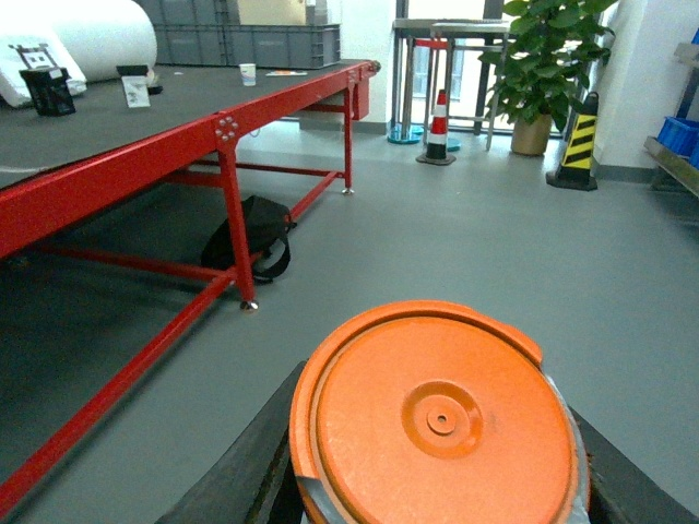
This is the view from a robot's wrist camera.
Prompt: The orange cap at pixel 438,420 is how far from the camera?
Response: Approx. 2.6 inches

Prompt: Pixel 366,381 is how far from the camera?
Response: Approx. 2.7 inches

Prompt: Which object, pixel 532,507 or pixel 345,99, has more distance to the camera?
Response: Pixel 345,99

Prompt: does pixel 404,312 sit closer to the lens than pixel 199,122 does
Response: Yep

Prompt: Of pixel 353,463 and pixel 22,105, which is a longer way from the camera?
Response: Pixel 22,105

